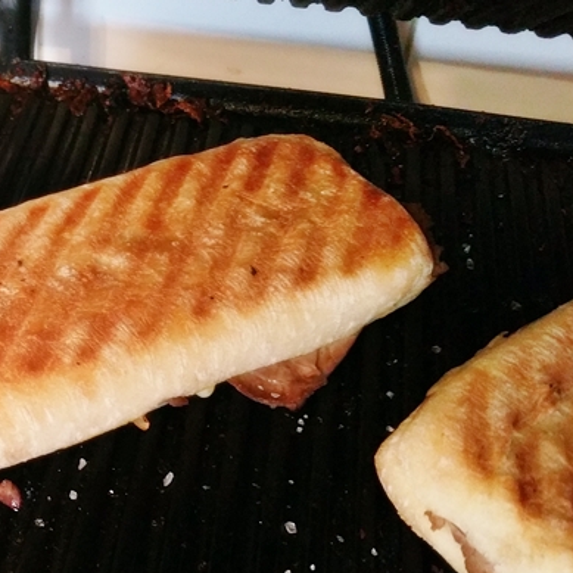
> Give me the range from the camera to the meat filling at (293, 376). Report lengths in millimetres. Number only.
342
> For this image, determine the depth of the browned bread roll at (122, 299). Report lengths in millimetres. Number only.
316
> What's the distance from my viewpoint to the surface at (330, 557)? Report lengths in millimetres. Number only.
317
